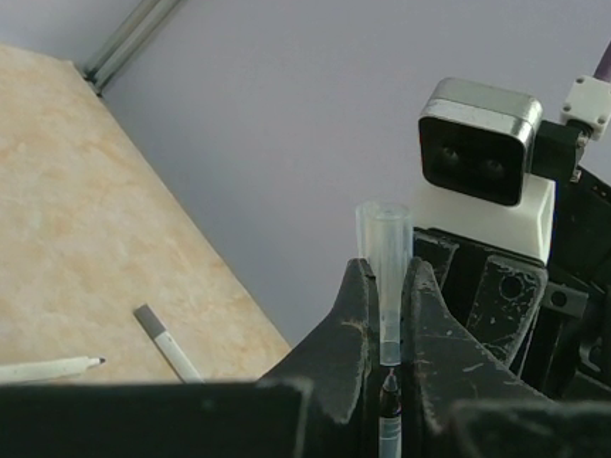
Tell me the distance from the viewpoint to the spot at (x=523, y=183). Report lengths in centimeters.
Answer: It's about 22.7cm away.
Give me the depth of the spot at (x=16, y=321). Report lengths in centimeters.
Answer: It's about 46.3cm away.
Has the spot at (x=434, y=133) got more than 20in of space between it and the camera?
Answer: No
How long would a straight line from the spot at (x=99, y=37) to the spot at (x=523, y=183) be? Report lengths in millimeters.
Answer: Roughly 745mm in a straight line.
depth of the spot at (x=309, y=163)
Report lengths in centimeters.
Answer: The spot at (x=309, y=163) sits about 77.1cm away.
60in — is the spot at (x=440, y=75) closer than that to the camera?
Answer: Yes
